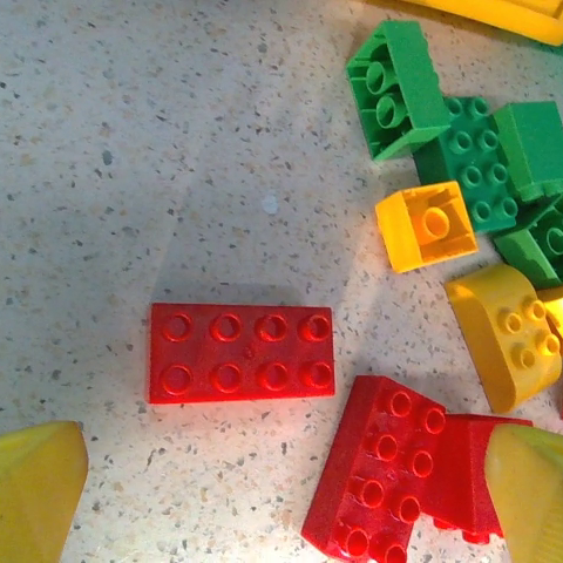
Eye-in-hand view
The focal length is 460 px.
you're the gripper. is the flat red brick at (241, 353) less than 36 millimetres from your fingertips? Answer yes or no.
No
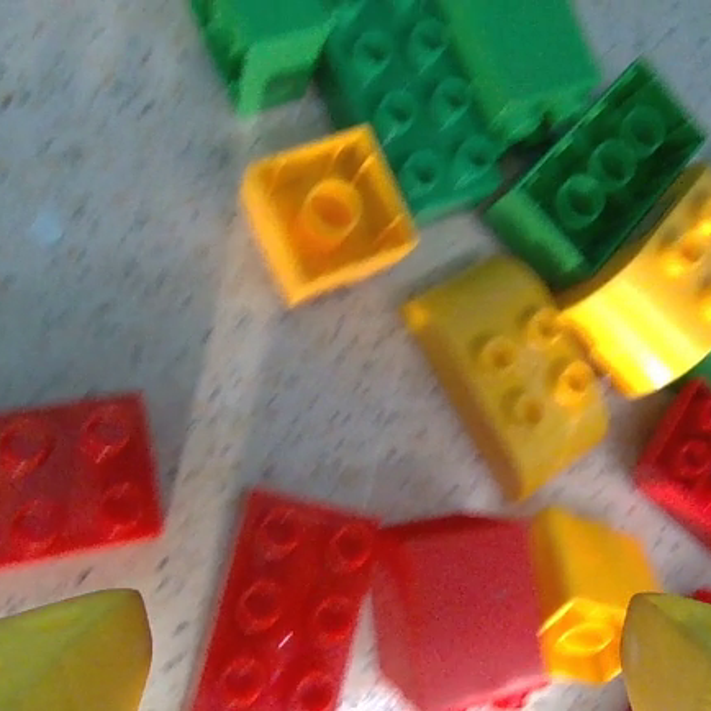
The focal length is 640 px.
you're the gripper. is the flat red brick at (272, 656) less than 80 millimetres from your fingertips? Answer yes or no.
Yes
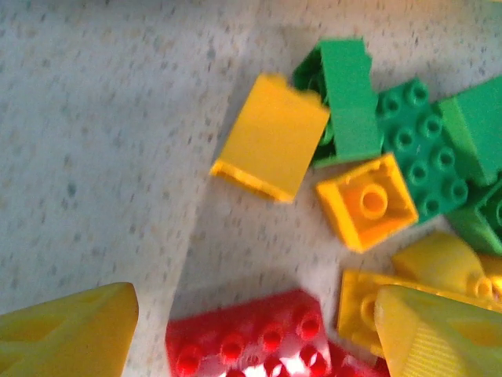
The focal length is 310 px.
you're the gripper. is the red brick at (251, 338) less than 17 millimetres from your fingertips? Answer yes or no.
No
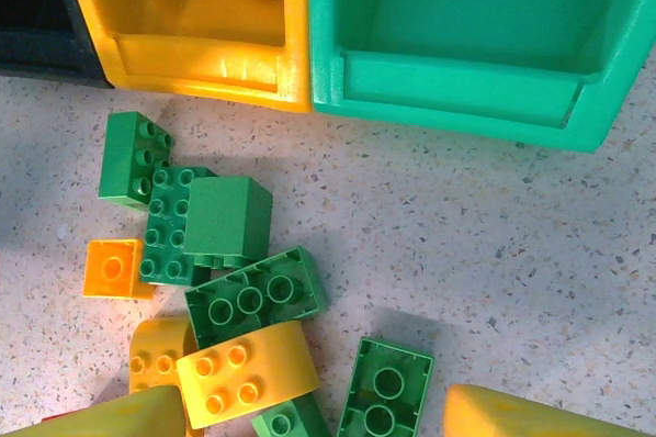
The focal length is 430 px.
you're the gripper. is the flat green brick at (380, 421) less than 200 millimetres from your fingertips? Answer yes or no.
Yes
